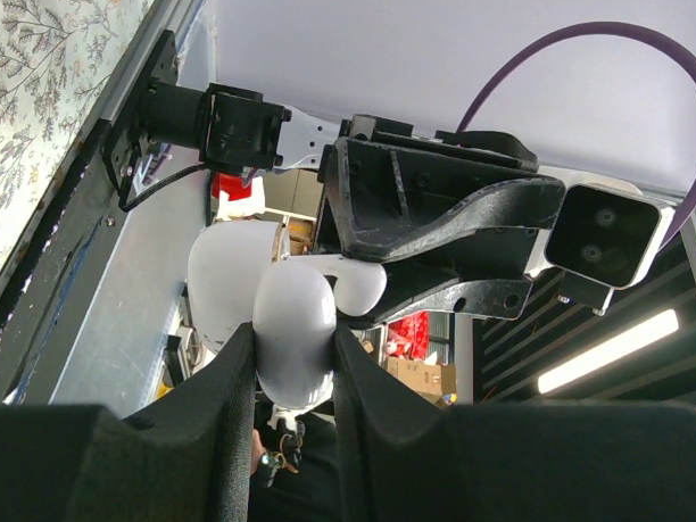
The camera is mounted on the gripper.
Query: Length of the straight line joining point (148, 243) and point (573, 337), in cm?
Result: 335.9 cm
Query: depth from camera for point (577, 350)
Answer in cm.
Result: 336.6 cm
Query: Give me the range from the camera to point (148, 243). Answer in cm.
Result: 63.3 cm
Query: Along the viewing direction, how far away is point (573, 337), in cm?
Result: 343.0 cm
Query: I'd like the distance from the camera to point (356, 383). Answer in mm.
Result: 94 mm
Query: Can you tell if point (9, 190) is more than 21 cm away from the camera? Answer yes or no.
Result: yes
